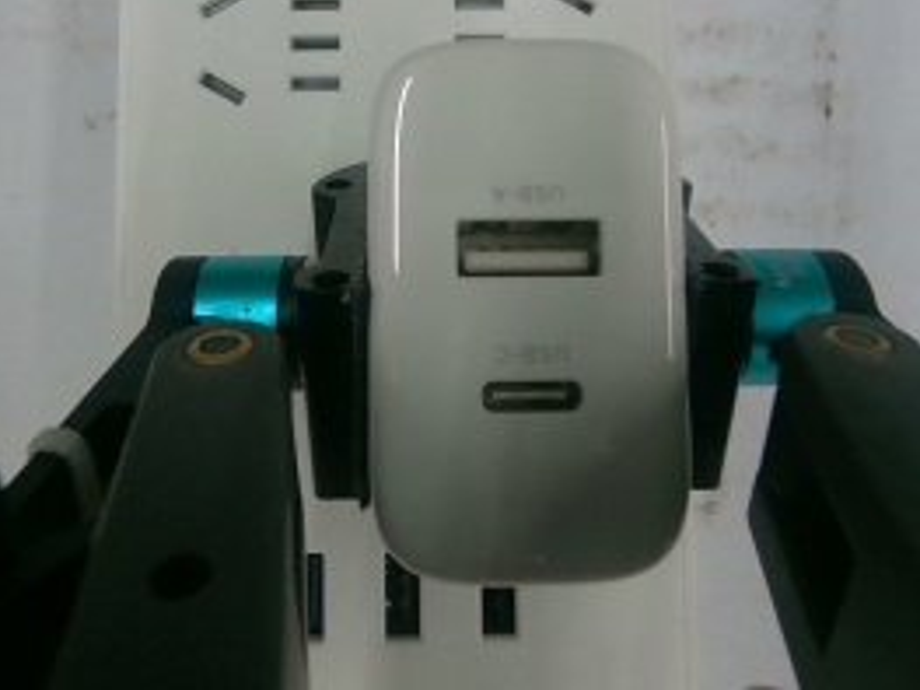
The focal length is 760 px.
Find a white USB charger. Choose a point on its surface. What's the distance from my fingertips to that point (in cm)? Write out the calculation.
Where the fingertips would meet: at (493, 312), depth ≈ 11.2 cm
White USB charger: at (529, 309), depth ≈ 7.9 cm
Ahead = object depth − fingertip depth = 7.9 − 11.2 = -3.3 cm
Right of the fingertips ≈ 0.1 cm
Down from the fingertips ≈ -0.2 cm
Total distance = √(ahead² + right² + down²) = √((-3.3)² + 0.1² + (-0.2)²) = 3.3 cm
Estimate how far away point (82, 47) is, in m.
0.147
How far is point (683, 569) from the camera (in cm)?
11.2
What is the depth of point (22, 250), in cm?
14.4
